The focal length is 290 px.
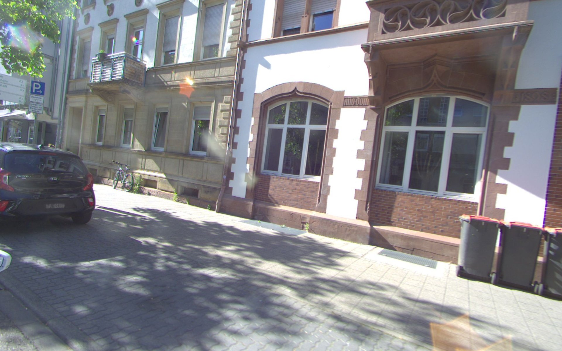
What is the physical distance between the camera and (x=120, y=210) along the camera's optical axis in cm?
779

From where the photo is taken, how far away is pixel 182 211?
8.60 meters

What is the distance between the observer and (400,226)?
6.52m

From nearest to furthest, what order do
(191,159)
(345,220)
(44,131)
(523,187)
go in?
(523,187) < (345,220) < (191,159) < (44,131)

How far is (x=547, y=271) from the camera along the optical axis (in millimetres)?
4615

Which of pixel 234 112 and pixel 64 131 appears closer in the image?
pixel 234 112

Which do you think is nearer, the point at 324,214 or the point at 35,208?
the point at 35,208

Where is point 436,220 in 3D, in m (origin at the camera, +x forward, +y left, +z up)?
(6.15, -3.29, -0.77)

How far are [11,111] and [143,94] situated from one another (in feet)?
39.9

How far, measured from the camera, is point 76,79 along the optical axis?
15032 mm

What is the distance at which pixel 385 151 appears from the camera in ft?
24.1

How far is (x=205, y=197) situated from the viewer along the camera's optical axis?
9574mm

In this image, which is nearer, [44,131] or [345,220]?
[345,220]

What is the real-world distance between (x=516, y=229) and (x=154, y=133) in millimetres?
11686

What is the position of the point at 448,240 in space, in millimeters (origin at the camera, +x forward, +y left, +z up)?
(5974, -3441, -1132)

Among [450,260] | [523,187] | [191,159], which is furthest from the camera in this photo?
[191,159]

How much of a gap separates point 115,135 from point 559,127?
14.6m

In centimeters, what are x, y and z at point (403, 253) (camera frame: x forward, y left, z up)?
(635, -267, -149)

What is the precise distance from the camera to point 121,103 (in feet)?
41.4

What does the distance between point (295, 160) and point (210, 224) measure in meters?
6.08

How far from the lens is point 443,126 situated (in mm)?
6332

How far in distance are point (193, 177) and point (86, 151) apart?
25.4 ft

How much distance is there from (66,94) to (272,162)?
12655 millimetres
